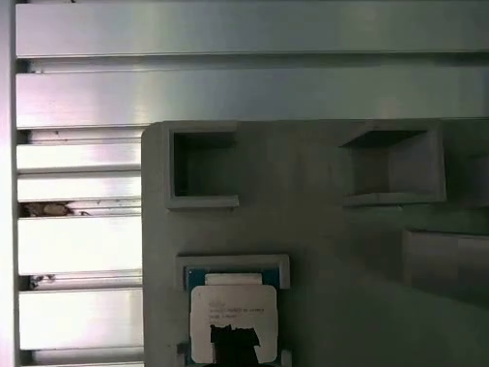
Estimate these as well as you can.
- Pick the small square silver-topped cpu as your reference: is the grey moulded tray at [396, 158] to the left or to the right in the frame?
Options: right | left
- right
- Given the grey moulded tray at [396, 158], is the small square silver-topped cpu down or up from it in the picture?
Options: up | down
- down
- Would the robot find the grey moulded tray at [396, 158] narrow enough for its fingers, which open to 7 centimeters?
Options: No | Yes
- Yes
